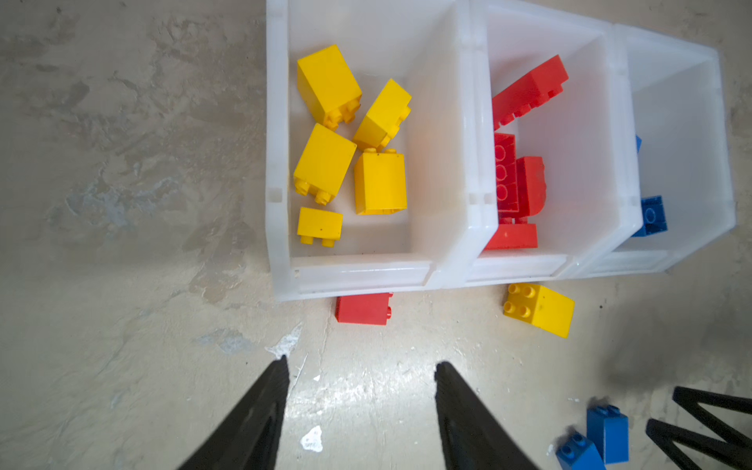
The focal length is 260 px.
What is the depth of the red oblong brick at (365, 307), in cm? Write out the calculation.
True size ≈ 4.1 cm
Edge pixels: (336, 306), (390, 309)
Apparent size = √((390 − 336)² + (309 − 306)²) = 54 px
Distance = focal length × true size / apparent size = 260 × 4.1 / 54 = 19.7 cm
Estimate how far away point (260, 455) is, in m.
0.08
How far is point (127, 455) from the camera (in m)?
0.17
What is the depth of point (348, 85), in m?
0.18
